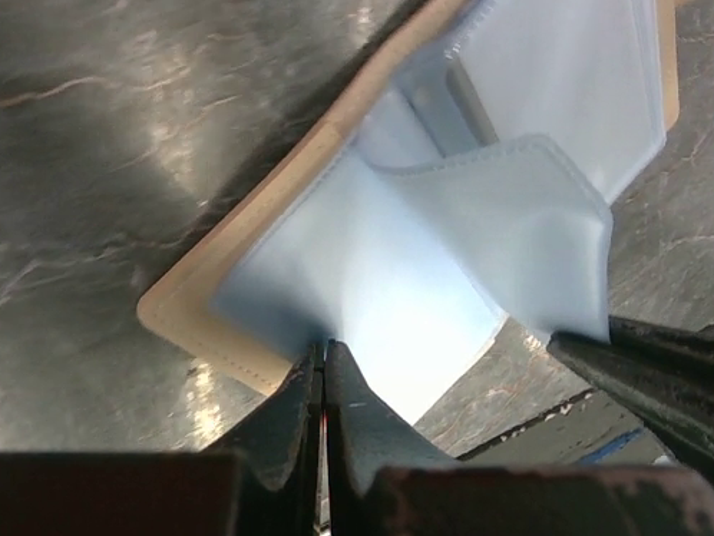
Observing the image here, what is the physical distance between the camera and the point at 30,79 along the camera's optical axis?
8.8 centimetres

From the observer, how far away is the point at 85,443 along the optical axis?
126 mm

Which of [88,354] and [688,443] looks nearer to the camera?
[88,354]

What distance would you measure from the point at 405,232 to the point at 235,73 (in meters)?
0.058

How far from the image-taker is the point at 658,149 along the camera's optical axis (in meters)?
0.198

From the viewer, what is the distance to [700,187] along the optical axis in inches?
9.51

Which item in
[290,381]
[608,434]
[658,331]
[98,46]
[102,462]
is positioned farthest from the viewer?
[608,434]

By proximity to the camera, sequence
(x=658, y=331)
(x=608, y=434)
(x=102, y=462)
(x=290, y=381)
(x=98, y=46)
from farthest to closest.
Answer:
(x=608, y=434), (x=658, y=331), (x=290, y=381), (x=98, y=46), (x=102, y=462)

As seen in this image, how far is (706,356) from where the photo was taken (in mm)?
125

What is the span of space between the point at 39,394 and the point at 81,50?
70 millimetres

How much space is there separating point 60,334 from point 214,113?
2.13 inches

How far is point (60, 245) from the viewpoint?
0.103 metres

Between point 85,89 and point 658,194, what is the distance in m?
0.209

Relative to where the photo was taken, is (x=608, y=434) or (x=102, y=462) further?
(x=608, y=434)

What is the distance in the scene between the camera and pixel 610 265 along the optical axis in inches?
9.01

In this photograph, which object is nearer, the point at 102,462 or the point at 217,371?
the point at 102,462

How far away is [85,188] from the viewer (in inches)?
3.96

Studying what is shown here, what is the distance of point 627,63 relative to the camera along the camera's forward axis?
6.51 inches

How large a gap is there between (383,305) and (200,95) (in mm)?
73

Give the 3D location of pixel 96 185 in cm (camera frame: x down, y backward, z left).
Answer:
(-1.5, -10.2, 4.8)

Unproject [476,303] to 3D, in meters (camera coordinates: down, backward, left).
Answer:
(0.011, -0.173, -0.036)

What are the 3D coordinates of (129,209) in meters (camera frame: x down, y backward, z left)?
(-0.011, -0.107, 0.044)

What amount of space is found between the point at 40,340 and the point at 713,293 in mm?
326
